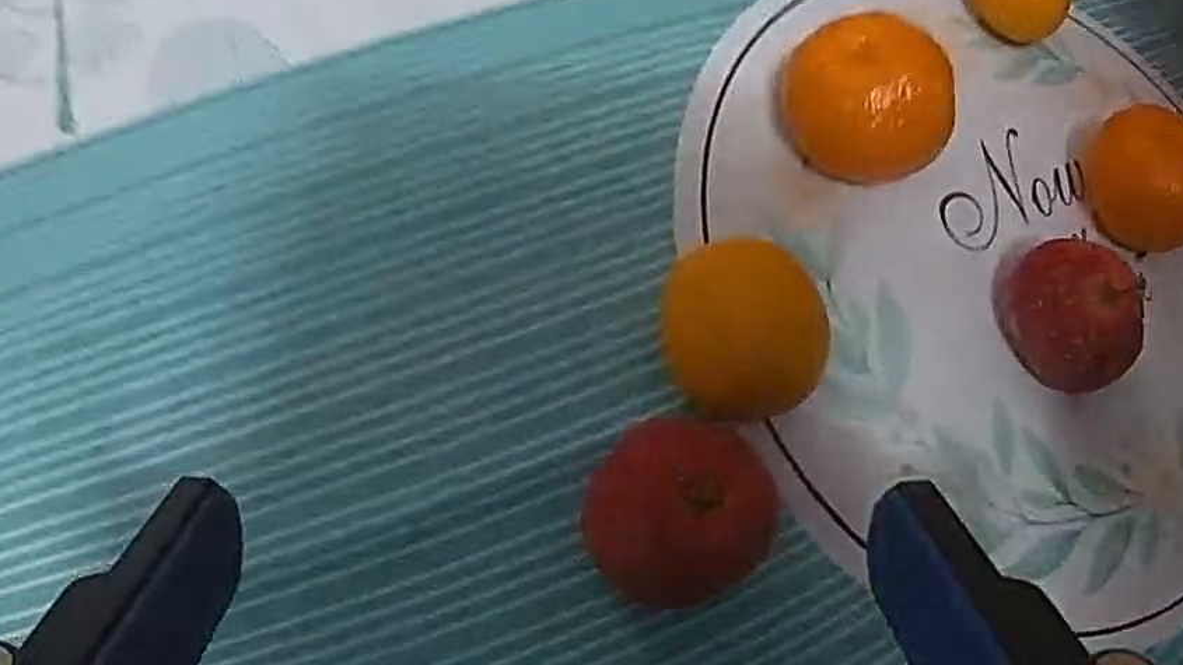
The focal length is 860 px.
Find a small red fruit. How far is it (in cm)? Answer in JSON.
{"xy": [1066, 304], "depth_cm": 16.3}
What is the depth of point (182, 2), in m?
0.208
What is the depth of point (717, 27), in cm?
21.6
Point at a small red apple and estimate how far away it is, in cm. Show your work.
Pixel: (676, 513)
Endpoints: (602, 574), (752, 449)
Apparent span = sqrt((752 - 602)**2 + (574 - 449)**2) = 195 px
Physical span ~ 3.3 cm
Distance = focal length * physical span / apparent span = 860 * 3.3 / 195 = 14.6 cm
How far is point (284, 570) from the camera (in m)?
0.150
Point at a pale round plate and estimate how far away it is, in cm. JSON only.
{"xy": [1127, 500], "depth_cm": 16.7}
